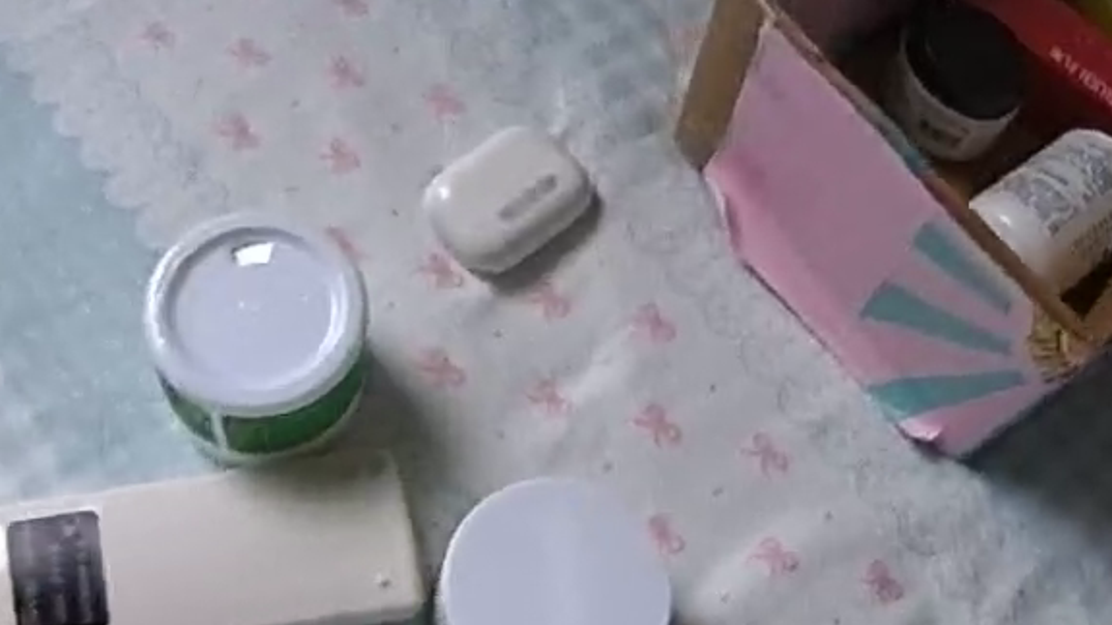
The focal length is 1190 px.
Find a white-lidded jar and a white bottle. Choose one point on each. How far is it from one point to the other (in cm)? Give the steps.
White-lidded jar: pixel (256, 314), depth ≈ 38.6 cm
White bottle: pixel (1072, 200), depth ≈ 40.0 cm
Gap across the image ≈ 30.7 cm
Depth gap = 40.0 − 38.6 = 1.4 cm
Total distance = √(gap across the image² + depth gap²) = √(30.7² + 1.4²) = 30.7 cm
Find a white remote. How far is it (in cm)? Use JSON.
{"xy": [180, 567], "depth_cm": 38.3}
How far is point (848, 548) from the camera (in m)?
0.417
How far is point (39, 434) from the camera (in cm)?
42.1
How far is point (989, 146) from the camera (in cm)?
45.2
